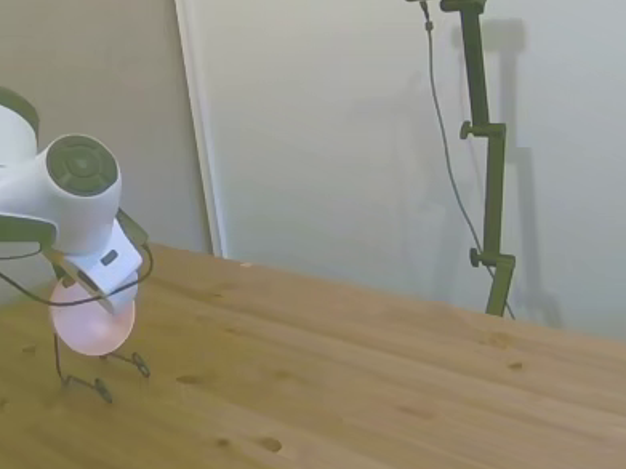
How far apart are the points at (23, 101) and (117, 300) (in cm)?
25.3
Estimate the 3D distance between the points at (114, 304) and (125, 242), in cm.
7.5
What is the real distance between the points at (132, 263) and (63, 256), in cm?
8.0
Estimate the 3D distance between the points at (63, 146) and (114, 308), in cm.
23.2
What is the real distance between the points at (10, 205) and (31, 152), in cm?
7.7
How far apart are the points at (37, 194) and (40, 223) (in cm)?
3.4
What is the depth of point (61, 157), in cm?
60.2
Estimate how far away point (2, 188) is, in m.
0.599
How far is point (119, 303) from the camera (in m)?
0.750
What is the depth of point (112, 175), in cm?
62.2
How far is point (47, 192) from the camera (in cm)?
59.5
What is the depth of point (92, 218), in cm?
62.6
